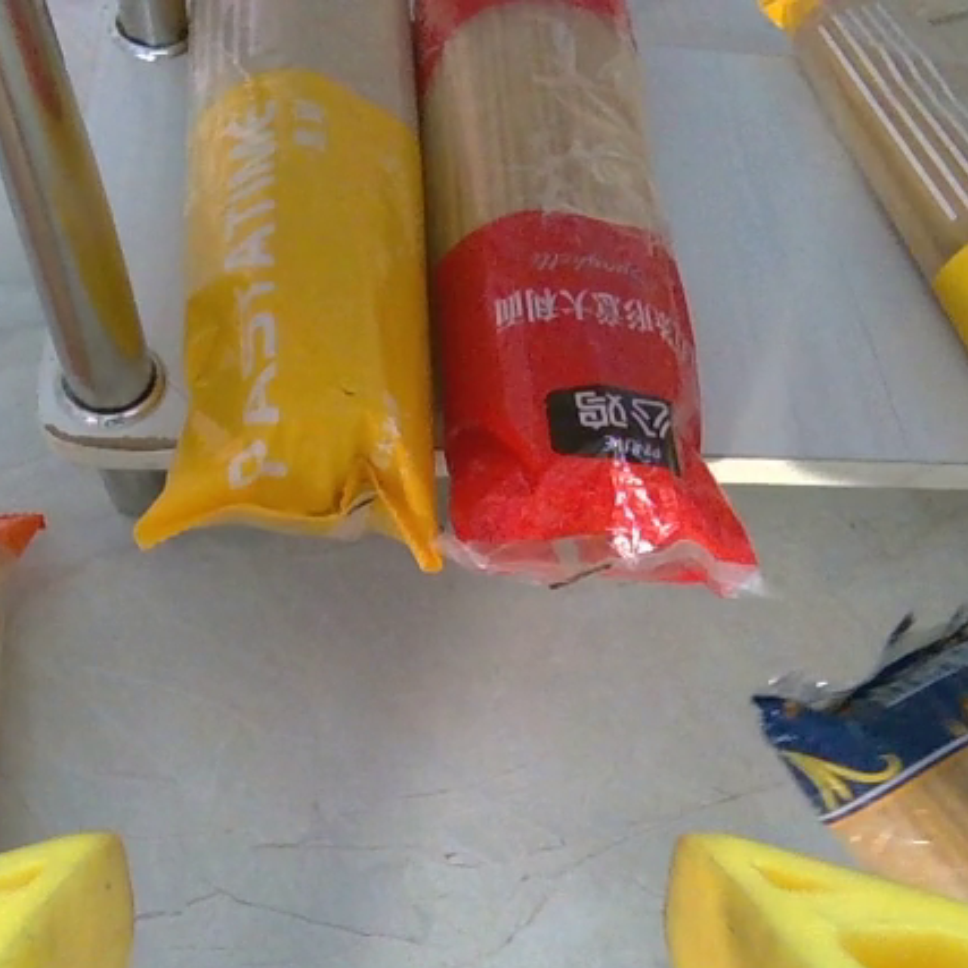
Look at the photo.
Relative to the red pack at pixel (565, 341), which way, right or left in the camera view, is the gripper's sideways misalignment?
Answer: left
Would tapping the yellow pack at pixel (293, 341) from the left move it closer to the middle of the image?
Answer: yes
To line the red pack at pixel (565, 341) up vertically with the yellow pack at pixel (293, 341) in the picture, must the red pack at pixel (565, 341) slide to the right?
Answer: no
